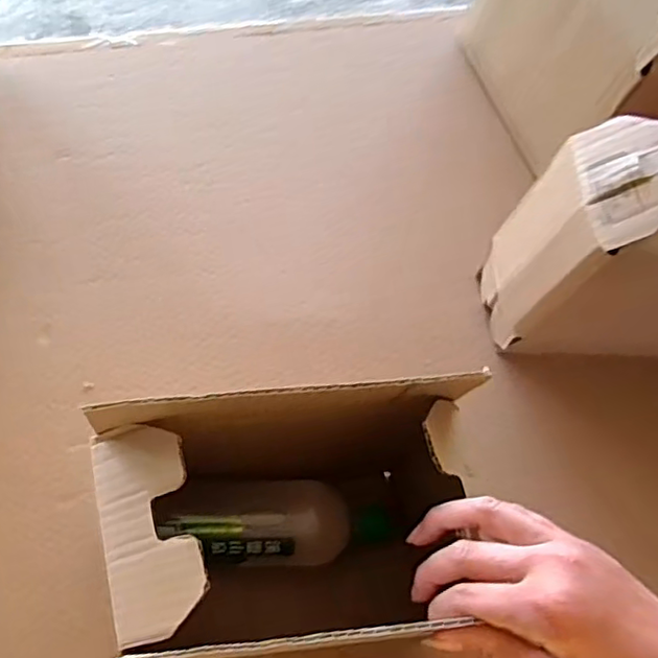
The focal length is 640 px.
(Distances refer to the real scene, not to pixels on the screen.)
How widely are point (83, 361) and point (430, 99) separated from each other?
0.432m

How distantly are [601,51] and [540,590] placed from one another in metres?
0.497

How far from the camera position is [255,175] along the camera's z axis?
0.672m

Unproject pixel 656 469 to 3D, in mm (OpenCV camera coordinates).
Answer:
(269, 126, 607)

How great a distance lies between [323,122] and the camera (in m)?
0.698

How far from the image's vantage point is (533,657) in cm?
30.2

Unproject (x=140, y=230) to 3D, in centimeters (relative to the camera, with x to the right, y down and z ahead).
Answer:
(-19.3, -9.6, 62.1)

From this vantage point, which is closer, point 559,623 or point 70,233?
point 559,623

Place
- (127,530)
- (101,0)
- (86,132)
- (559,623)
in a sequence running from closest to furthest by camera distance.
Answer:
(559,623)
(127,530)
(86,132)
(101,0)

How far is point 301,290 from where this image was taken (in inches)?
24.20

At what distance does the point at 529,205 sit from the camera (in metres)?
0.569

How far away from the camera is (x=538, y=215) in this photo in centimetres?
54.7

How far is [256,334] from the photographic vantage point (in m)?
0.588

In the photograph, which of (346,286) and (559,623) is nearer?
(559,623)

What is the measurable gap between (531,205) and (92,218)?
1.303 feet

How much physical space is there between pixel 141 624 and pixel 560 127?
0.577m

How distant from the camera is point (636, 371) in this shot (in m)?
0.636

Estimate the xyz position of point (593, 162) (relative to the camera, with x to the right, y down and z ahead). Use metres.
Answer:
(0.172, -0.110, 0.501)

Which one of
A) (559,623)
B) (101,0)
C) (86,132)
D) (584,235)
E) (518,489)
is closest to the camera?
(559,623)

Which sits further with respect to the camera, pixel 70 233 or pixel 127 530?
pixel 70 233

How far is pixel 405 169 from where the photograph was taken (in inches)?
26.72

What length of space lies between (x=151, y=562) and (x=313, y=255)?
37.3 centimetres

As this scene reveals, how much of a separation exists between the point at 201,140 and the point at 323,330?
25.0 centimetres
